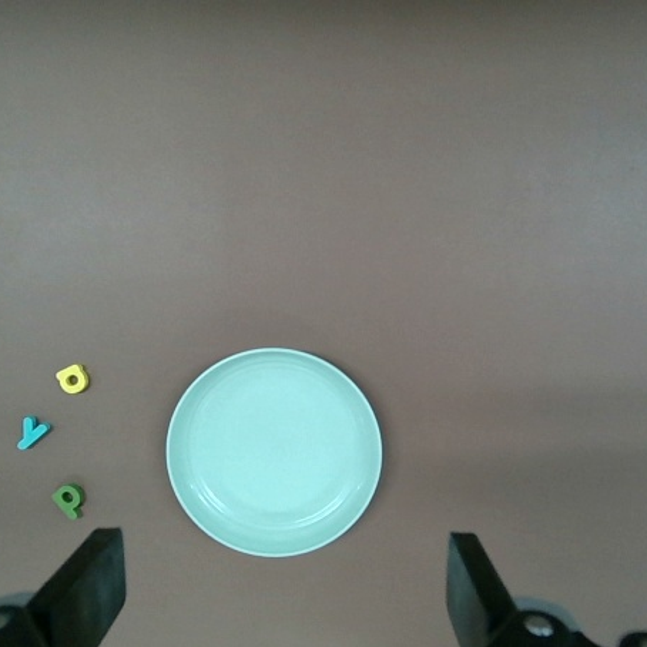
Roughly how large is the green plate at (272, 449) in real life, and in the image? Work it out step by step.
Physical size ≈ 19.9 cm
Edge pixels: (166, 452), (382, 452)
Apparent size = 382 − 166 = 216 px
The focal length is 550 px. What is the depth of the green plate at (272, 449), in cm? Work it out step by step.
Distance = focal length × physical size ÷ apparent size = 550 × 19.9 ÷ 216 = 50.7 cm
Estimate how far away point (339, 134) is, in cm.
49.9
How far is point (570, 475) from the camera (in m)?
0.534
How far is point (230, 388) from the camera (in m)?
0.517
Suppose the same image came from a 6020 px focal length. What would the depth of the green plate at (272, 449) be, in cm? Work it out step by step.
Distance = focal length × physical size ÷ apparent size = 6020 × 19.9 ÷ 216 = 554.6 cm
